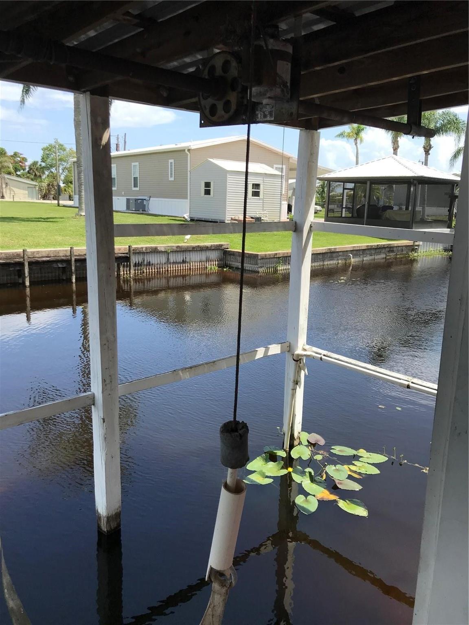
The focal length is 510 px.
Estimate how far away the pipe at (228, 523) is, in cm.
134.5
